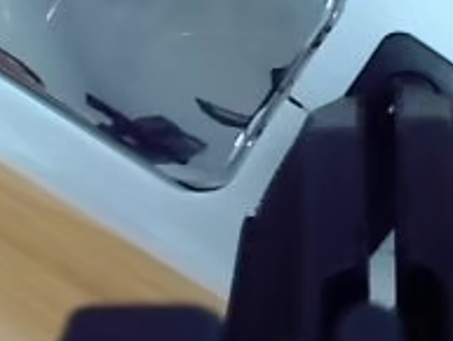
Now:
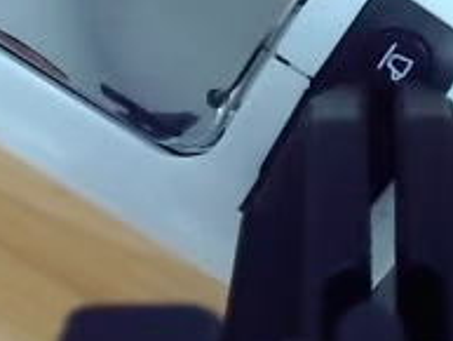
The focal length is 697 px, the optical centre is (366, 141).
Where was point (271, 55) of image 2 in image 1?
[284, 97]
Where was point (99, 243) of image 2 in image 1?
[101, 237]
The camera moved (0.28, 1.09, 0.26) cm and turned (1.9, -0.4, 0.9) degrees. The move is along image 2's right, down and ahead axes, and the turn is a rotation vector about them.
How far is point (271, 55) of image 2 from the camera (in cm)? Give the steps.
Match in image 1: (284, 97)
Lens distortion: small
Without the rotation = (284, 97) rotated by (-1.9, 0.4, -0.9) degrees = (289, 121)
Parallax in y = 121 - 55 = 66 px
Pixels from centre = 121 - 141 = -20 px
Depth = (focal length * move down - pixels from centre * move ahead) / parallax = (697 * 1.09 - (-20) * 0.26) / 66 = (759.73 - (-5.2)) / 66 = 764.93 / 66 = 11.6 cm
